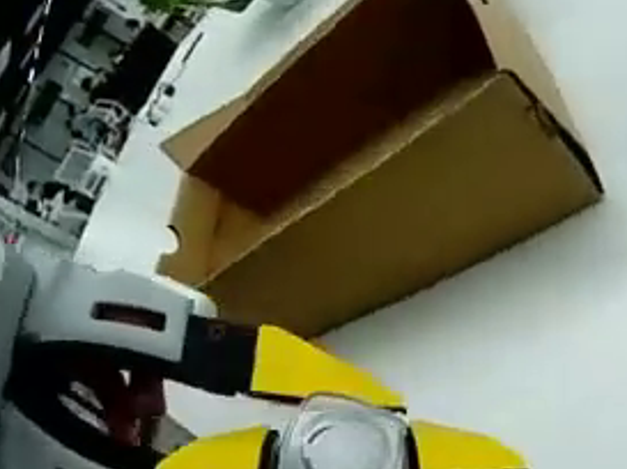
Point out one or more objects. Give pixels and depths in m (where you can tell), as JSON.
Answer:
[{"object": "clear cap", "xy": [338, 449]}, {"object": "brown cardboard box", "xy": [382, 166], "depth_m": 0.188}]

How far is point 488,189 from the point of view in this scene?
196 mm

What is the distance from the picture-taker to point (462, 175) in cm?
19.0

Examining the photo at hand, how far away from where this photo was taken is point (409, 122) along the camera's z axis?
340 millimetres

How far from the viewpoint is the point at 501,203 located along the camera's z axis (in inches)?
7.96

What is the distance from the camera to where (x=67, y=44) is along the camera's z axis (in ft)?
18.07

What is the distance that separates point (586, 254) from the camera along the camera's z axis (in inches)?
7.58

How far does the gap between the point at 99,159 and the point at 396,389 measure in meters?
1.59

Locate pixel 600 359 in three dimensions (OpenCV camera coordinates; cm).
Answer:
(11.6, 5.2, 16.7)

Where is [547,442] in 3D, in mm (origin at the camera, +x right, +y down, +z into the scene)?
(95, 87, 170)

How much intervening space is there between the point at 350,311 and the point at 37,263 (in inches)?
7.40

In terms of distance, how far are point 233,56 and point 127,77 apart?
2.33 meters

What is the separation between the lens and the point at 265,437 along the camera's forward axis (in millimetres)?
102

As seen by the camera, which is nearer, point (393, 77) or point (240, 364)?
point (240, 364)

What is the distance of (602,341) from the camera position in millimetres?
170

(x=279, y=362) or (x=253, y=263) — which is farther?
(x=253, y=263)

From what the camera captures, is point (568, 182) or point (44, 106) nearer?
point (568, 182)

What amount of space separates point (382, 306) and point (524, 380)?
10.7cm
